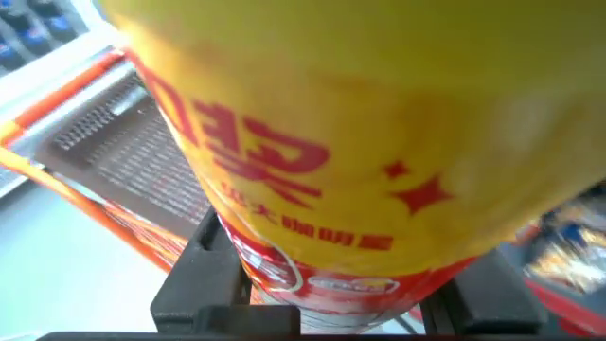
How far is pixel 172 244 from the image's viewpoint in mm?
471

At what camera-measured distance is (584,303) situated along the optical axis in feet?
2.018

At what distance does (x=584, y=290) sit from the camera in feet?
1.976

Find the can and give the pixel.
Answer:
(360,142)

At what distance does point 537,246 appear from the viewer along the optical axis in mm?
645
